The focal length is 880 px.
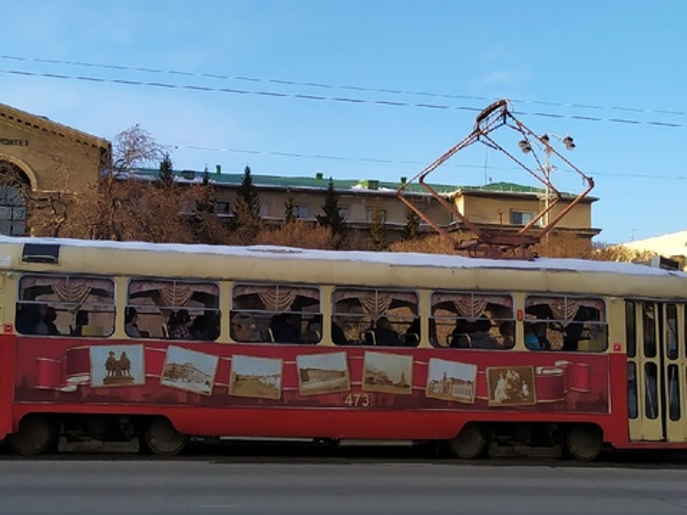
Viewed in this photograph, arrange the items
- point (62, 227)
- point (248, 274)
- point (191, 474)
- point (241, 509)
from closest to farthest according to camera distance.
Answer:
point (241, 509), point (191, 474), point (248, 274), point (62, 227)

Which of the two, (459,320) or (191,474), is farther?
(459,320)

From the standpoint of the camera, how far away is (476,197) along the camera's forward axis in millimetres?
76549

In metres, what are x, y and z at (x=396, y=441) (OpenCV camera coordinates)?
(0.83, 2.91, 13.95)

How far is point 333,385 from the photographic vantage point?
1342 cm

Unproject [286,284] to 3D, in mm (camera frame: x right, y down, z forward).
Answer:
(-889, 420, 13465)

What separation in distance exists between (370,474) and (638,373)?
203 inches

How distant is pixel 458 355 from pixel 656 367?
3.32 metres

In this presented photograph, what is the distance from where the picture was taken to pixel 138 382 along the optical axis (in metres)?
12.8

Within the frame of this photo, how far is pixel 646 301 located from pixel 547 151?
14.2 meters

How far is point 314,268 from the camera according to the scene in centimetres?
1361

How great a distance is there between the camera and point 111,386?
1275 cm

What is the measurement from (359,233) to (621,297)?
186 ft

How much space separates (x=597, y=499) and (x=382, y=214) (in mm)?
59194

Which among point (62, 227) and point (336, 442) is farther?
point (62, 227)

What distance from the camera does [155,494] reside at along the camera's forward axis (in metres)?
9.77

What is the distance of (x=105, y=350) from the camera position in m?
12.8

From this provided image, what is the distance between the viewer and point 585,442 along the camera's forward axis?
47.5 ft

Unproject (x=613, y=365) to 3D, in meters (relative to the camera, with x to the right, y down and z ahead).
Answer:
(4.28, 1.71, 14.25)

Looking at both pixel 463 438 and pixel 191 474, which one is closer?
pixel 191 474

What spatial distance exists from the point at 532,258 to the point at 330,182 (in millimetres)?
54812

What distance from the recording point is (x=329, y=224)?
2544 inches

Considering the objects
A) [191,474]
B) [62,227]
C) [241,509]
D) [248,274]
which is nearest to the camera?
[241,509]
